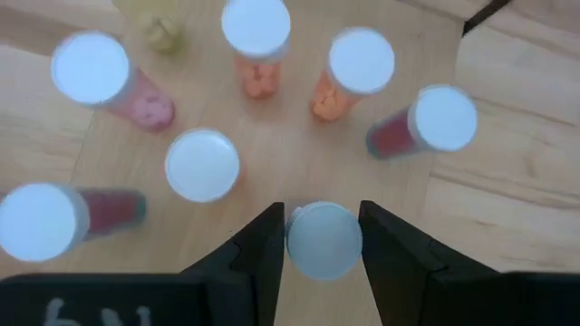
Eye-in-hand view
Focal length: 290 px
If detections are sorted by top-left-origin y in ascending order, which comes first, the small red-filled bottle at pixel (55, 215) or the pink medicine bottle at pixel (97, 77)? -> The pink medicine bottle
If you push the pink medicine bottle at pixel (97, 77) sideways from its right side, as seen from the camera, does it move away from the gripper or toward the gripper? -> Away from the gripper
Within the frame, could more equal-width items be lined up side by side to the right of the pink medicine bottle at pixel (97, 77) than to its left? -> Yes
